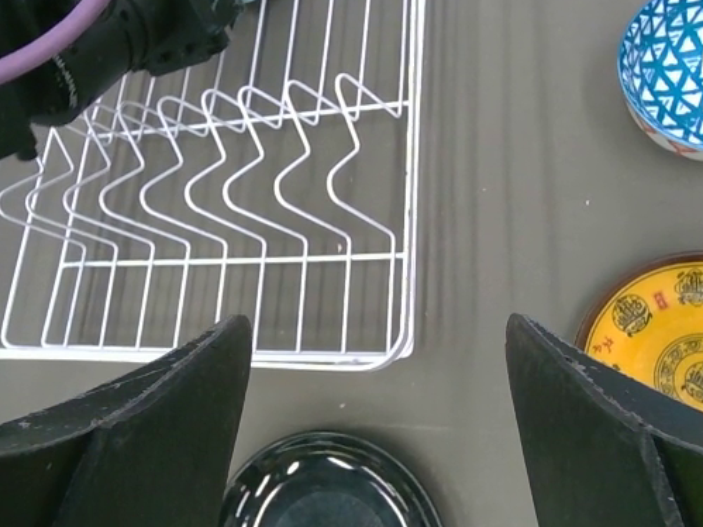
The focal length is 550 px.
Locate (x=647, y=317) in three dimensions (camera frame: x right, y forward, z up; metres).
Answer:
(0.174, 0.312, -0.032)

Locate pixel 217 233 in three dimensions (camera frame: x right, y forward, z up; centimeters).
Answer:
(-9.8, 41.6, 2.3)

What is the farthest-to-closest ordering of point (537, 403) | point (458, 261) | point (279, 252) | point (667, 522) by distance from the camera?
point (279, 252) > point (458, 261) > point (537, 403) > point (667, 522)

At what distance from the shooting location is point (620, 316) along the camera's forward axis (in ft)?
1.033

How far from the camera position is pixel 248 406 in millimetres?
376

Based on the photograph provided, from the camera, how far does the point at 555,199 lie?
352mm

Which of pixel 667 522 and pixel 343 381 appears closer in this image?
pixel 667 522

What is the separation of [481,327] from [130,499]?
287 mm

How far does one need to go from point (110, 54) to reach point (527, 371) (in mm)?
266

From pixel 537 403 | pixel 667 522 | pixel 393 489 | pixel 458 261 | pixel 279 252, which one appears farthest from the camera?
pixel 279 252

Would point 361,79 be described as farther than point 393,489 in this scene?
Yes

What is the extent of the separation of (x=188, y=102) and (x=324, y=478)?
0.311 metres

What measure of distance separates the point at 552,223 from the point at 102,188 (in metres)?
0.352

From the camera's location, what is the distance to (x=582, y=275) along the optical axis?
1.096ft

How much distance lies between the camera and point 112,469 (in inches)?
2.99

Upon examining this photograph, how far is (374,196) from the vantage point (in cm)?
38.9

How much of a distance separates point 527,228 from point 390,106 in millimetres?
134

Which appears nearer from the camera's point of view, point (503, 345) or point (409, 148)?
point (503, 345)

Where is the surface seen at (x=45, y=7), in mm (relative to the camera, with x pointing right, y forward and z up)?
(-137, 253, 115)

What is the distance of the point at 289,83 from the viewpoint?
42.1cm

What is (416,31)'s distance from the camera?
0.408 meters

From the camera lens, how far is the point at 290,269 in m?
0.390

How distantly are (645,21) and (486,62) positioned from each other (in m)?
0.111
